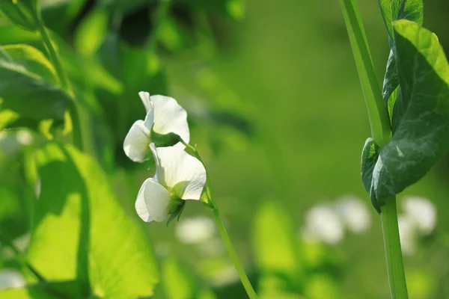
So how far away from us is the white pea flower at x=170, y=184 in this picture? Approximately 304 millimeters
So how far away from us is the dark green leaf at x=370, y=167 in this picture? Approximately 305 millimeters
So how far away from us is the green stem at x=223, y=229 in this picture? Approximately 294 millimeters
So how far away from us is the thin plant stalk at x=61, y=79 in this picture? Approximately 379 millimeters
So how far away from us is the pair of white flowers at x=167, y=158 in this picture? Approximately 298 millimeters
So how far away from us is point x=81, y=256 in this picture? Approximately 380 millimeters
